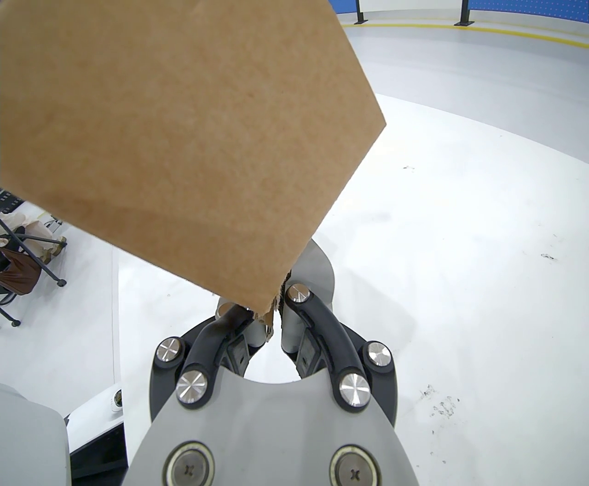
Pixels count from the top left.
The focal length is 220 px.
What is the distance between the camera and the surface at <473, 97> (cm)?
roughly 120.5 centimeters
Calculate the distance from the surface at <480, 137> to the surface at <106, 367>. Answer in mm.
roughly 1588 millimeters
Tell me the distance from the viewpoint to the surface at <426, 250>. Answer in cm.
roughly 22.3 centimeters
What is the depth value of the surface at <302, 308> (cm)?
roughly 9.0 centimeters
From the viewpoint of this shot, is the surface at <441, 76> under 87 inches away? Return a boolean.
true
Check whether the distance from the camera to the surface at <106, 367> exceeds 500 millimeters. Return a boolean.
true
